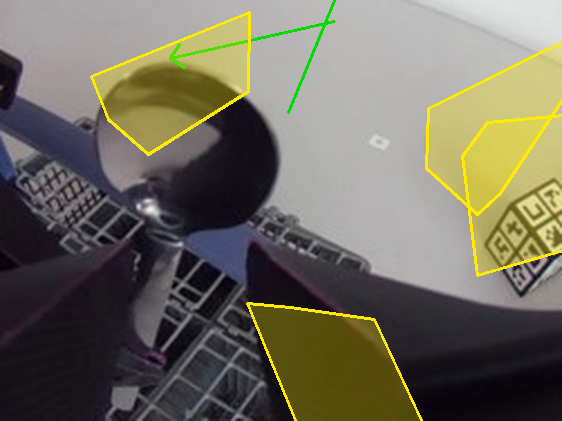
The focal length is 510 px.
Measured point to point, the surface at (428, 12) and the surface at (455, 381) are 68.0cm apart.
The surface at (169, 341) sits 24.1cm from the camera.
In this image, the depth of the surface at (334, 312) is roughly 7.0cm.
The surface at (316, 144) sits 48.6cm from the camera.
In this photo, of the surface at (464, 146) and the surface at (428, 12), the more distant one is the surface at (428, 12).
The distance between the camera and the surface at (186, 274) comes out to 26.3cm.
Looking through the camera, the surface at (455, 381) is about 4.6cm away.
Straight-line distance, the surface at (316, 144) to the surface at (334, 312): 42.4cm.
